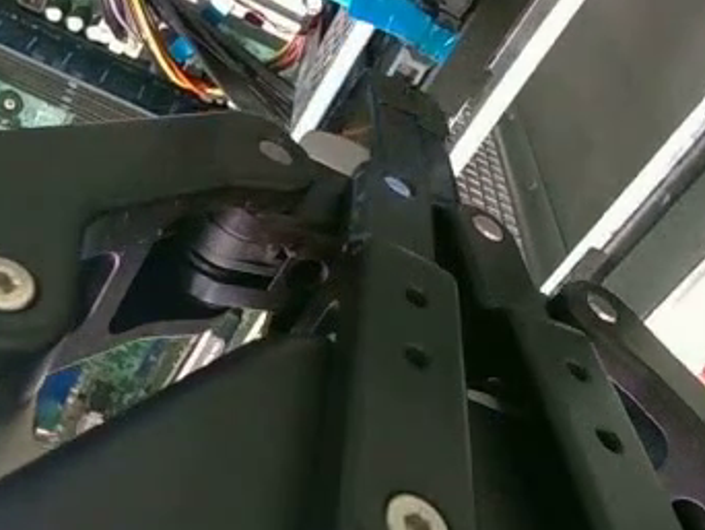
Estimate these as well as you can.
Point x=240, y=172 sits 10.4 centimeters from the camera.
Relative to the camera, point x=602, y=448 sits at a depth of 8.4 centimeters.
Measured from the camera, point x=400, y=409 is 7.5 centimeters away.
